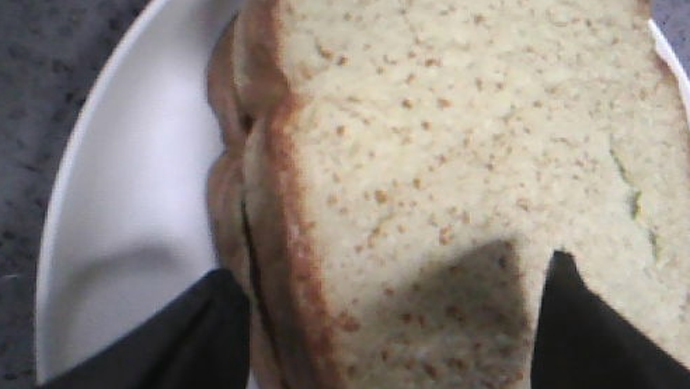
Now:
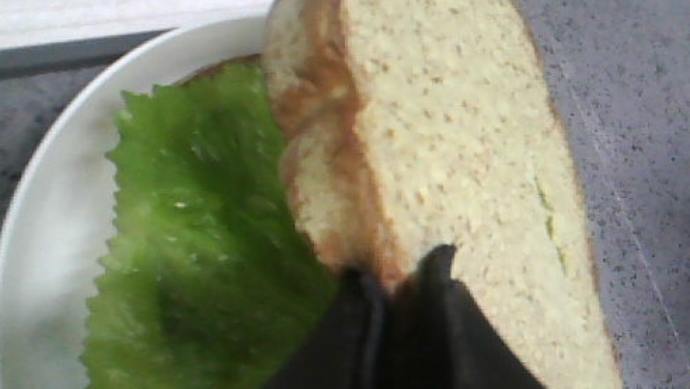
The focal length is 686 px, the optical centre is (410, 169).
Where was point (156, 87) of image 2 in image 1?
out of view
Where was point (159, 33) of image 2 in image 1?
out of view
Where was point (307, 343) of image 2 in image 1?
on the gripper
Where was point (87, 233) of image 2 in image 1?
[177, 181]
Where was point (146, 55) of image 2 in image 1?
out of view
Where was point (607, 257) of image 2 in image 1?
out of view
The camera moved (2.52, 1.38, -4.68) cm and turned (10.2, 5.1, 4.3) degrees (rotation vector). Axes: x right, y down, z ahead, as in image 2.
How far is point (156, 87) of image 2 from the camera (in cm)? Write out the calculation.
Match in image 1: out of view, so can't triangulate
Estimated depth ~ 18.2 cm
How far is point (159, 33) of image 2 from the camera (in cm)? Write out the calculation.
Match in image 1: out of view, so can't triangulate
Estimated depth ~ 20.3 cm
